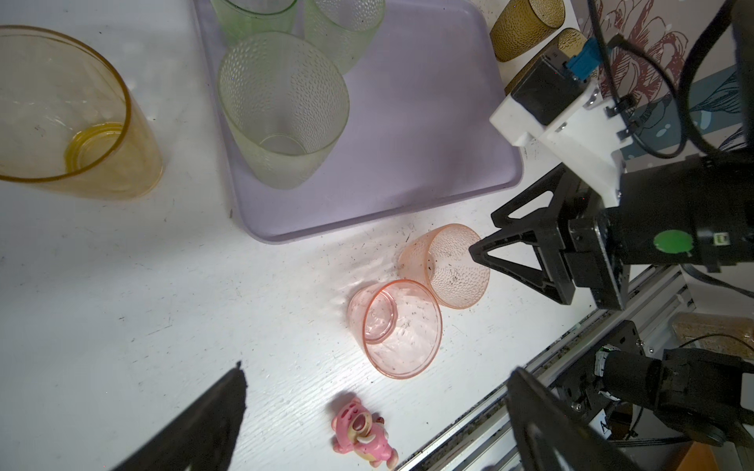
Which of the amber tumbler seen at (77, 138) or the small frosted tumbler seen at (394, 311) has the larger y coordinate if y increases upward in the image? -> The amber tumbler.
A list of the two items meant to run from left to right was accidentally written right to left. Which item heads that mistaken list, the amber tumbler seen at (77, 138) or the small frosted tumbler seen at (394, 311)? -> The small frosted tumbler.
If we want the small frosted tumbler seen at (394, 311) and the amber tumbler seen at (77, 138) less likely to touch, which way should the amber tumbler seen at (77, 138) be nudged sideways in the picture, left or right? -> Left.
